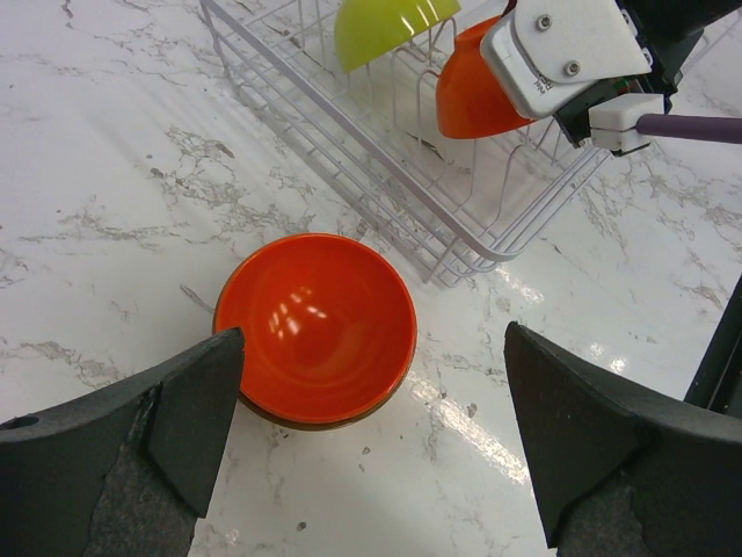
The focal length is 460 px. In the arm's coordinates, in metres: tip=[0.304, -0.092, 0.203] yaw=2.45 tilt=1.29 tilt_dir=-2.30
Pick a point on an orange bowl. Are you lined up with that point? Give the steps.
Orange bowl: at (322, 310)
Going straight down, the gripper lands at: (348, 395)
Gap right in the picture ~ -0.016 m
Gap up in the picture ~ 0.055 m
Picture right, in the arm's axes = (cos(yaw), sin(yaw)) = (cos(2.45), sin(2.45)) = (-0.770, 0.638)
Picture up, in the arm's axes = (-sin(yaw), cos(yaw)) = (-0.638, -0.770)
Move = gap right * picture right + gap up * picture up = -0.016 * (-0.770, 0.638) + 0.055 * (-0.638, -0.770) = (-0.023, -0.053) m
Goal = tip + move = (0.304, -0.092) + (-0.023, -0.053) = (0.281, -0.145) m
Distance to move = sqrt((-0.023)**2 + (-0.053)**2) = 0.058 m
Lined up (within 0.02 m)? 0.058 >= 0.02, so no
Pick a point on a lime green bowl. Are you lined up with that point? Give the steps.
Lime green bowl: at (372, 28)
Going straight down, the gripper lands at: (348, 395)
Gap right in the picture ~ 0.010 m
Gap up in the picture ~ 0.270 m
Picture right, in the arm's axes = (cos(yaw), sin(yaw)) = (cos(2.45), sin(2.45)) = (-0.770, 0.638)
Picture up, in the arm's axes = (-sin(yaw), cos(yaw)) = (-0.638, -0.770)
Move = gap right * picture right + gap up * picture up = 0.010 * (-0.770, 0.638) + 0.270 * (-0.638, -0.770) = (-0.180, -0.202) m
Goal = tip + move = (0.304, -0.092) + (-0.180, -0.202) = (0.124, -0.294) m
Distance to move = sqrt((-0.180)**2 + (-0.202)**2) = 0.271 m
Lined up (within 0.02 m)? 0.271 >= 0.02, so no
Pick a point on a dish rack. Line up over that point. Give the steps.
Dish rack: at (459, 205)
Going straight down, the gripper lands at: (348, 395)
Gap right in the picture ~ 0.101 m
Gap up in the picture ~ 0.181 m
Picture right, in the arm's axes = (cos(yaw), sin(yaw)) = (cos(2.45), sin(2.45)) = (-0.770, 0.638)
Picture up, in the arm's axes = (-sin(yaw), cos(yaw)) = (-0.638, -0.770)
Move = gap right * picture right + gap up * picture up = 0.101 * (-0.770, 0.638) + 0.181 * (-0.638, -0.770) = (-0.193, -0.075) m
Goal = tip + move = (0.304, -0.092) + (-0.193, -0.075) = (0.111, -0.167) m
Distance to move = sqrt((-0.193)**2 + (-0.075)**2) = 0.207 m
Lined up before moving (within 0.02 m)? 0.207 >= 0.02, so no
